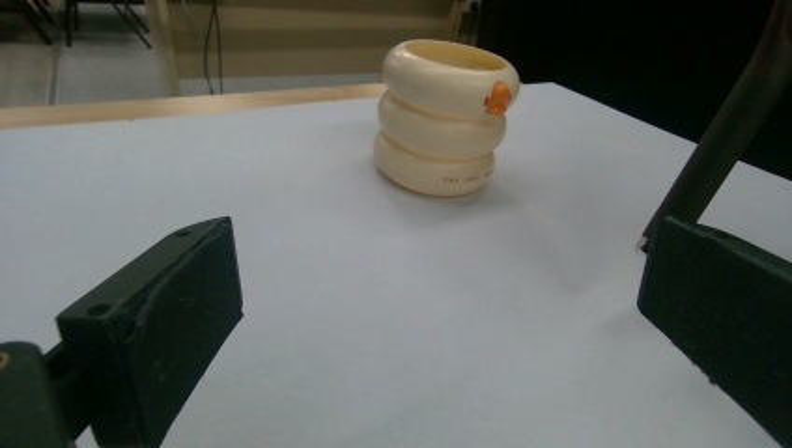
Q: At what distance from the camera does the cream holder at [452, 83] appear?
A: 26.8 cm.
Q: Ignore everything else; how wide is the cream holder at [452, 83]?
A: 9.7 cm.
